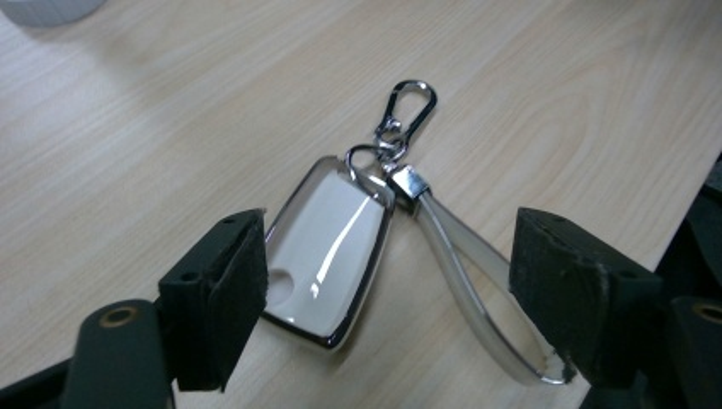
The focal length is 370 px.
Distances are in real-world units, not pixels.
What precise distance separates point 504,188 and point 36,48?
0.801 ft

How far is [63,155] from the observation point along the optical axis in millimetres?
161

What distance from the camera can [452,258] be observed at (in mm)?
131

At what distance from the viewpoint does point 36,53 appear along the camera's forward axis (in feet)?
0.622

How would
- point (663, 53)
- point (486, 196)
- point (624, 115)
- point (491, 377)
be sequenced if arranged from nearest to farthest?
point (491, 377), point (486, 196), point (624, 115), point (663, 53)

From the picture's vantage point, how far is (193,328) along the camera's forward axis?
0.064 m

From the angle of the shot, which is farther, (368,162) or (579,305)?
(368,162)

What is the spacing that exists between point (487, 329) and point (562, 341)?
1.74 inches

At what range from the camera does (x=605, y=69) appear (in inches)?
7.49

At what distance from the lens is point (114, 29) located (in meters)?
0.199

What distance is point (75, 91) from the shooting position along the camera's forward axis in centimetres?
17.8

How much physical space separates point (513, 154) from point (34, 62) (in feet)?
0.787

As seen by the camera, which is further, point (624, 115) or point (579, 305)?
point (624, 115)

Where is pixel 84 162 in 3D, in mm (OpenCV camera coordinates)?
(-120, -18, 159)

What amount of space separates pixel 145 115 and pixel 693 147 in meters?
0.253

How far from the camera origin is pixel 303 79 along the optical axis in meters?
0.184

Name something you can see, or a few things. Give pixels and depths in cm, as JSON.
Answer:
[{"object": "silver carabiner clip", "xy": [407, 106], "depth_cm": 17.6}, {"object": "white key fob", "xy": [329, 247], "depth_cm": 13.3}]

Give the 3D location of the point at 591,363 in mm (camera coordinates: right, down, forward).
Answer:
(44, 30, 69)
